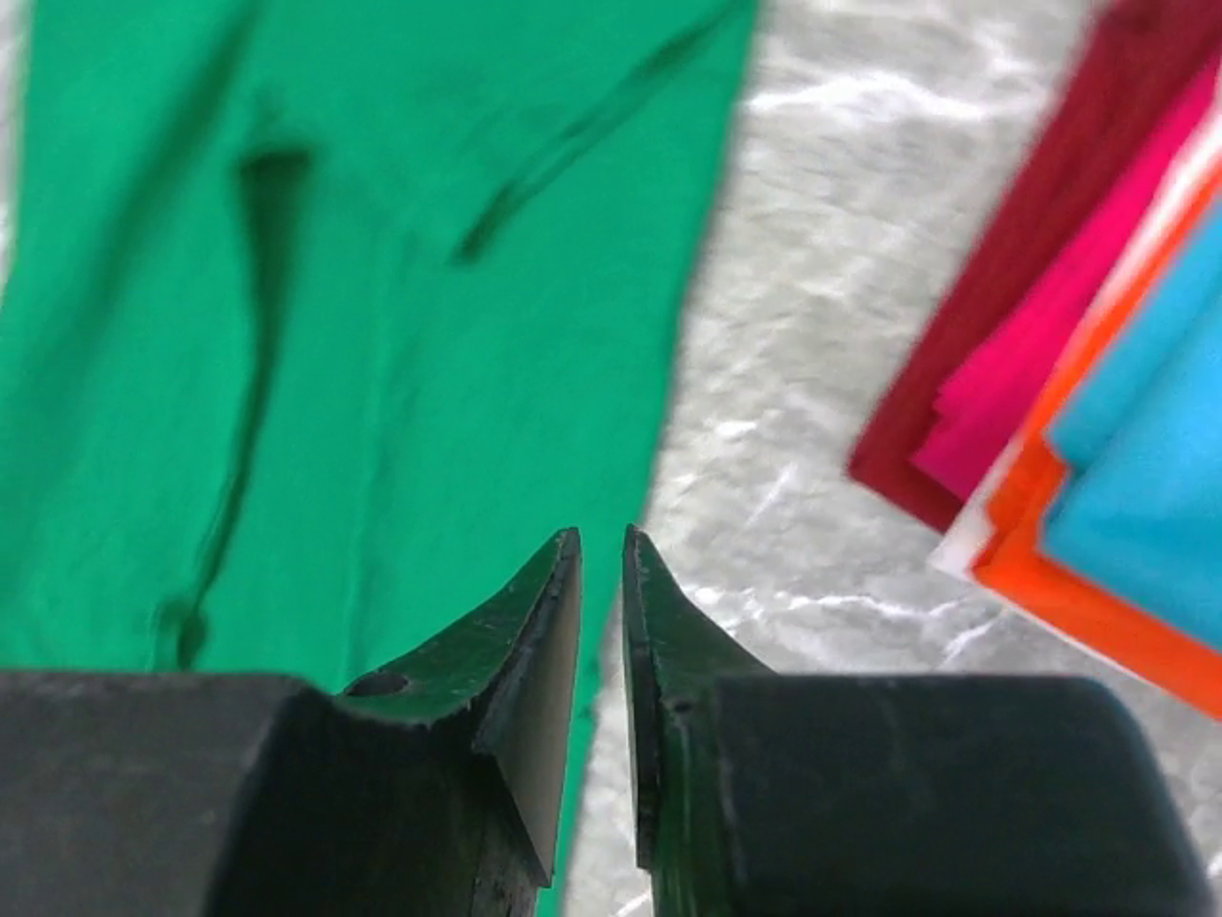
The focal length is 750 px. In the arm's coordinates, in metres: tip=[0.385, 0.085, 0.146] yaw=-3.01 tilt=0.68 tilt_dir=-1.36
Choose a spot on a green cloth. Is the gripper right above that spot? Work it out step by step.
Green cloth: at (354, 262)
Where the gripper would land: (637, 437)
Gap right in the image ≈ -0.102 m
Gap up in the image ≈ 0.063 m
Image right, in the arm's axes = (cos(yaw), sin(yaw)) = (cos(-3.01), sin(-3.01)) = (-0.991, -0.131)
Image up, in the arm's axes = (-sin(yaw), cos(yaw)) = (0.131, -0.991)
Move = gap right * image right + gap up * image up = -0.102 * (-0.991, -0.131) + 0.063 * (0.131, -0.991) = (0.109, -0.049) m
Goal = tip + move = (0.385, 0.085) + (0.109, -0.049) = (0.494, 0.036) m
Distance to move = sqrt(0.109^2 + (-0.049)^2) = 0.120 m
Lined up (within 0.02 m)? 0.120 >= 0.02, so no
